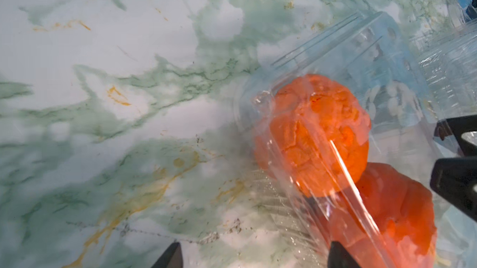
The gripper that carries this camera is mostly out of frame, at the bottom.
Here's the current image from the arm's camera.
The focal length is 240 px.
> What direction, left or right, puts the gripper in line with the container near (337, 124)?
right
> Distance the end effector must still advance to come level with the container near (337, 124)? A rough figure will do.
approximately 6 centimeters
